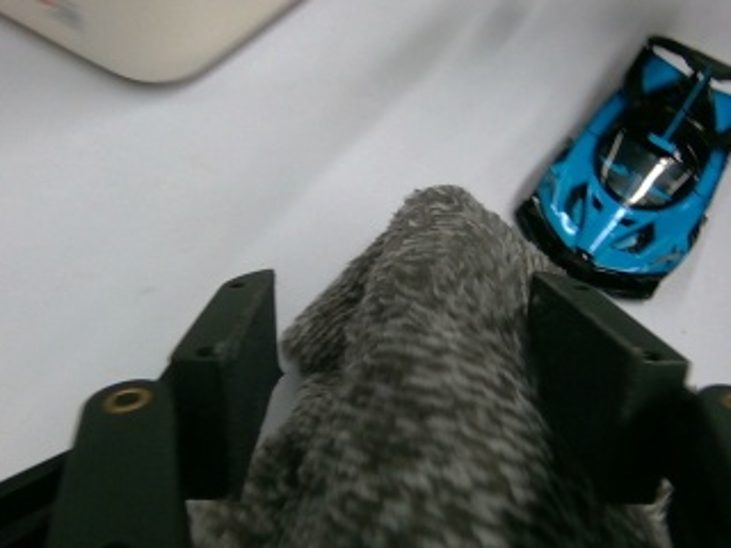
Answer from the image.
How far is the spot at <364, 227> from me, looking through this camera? I'd estimate 21.5 cm.
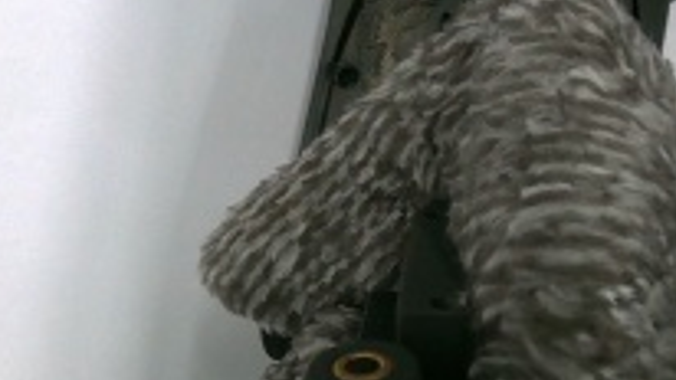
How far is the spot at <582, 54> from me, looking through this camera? I'd estimate 7.9 cm.
